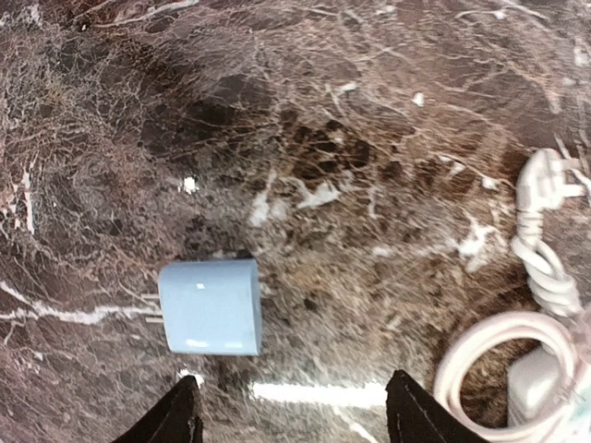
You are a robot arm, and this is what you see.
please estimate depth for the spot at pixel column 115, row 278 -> about 6.1 inches
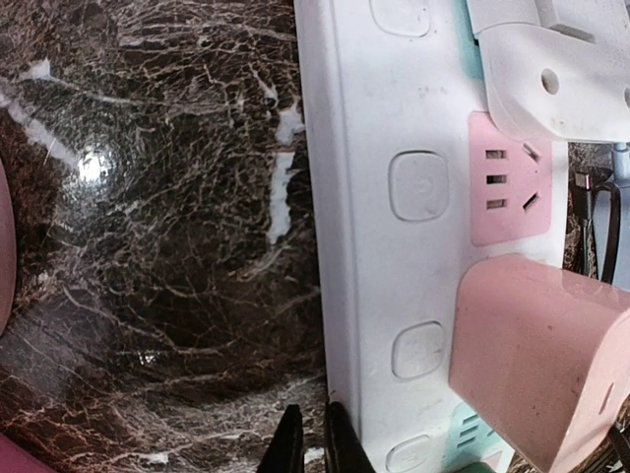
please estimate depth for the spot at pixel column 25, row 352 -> about 3.3 inches
